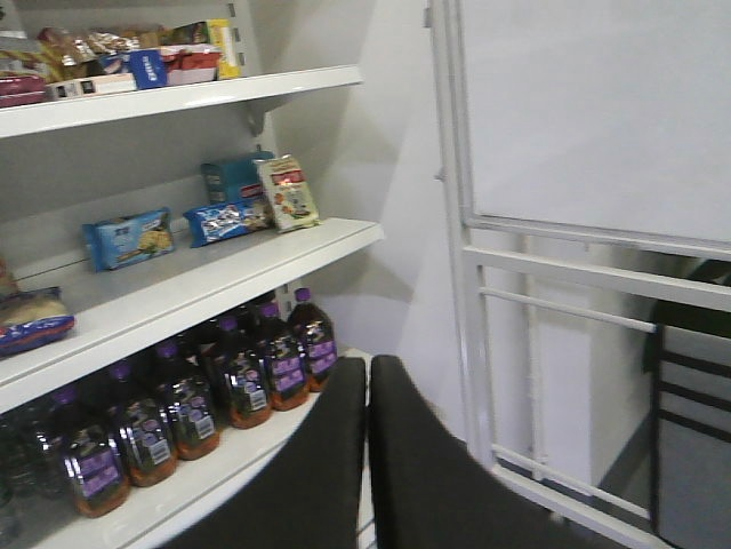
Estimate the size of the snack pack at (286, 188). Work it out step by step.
Physical size ~ 15.6 cm
Endpoints: (276, 158), (300, 227)
Size in the image = sqrt((300 - 276)**2 + (227 - 158)**2) = 73 px
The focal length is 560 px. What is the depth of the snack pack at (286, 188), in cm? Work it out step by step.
Distance = focal length * physical size / size in the image = 560 * 15.6 / 73 = 119.7 cm
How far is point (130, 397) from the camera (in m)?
0.902
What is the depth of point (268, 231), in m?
1.167
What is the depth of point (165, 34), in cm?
108.5
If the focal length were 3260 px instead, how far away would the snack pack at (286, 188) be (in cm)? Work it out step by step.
Distance = focal length * physical size / size in the image = 3260 * 15.6 / 73 = 696.7 cm
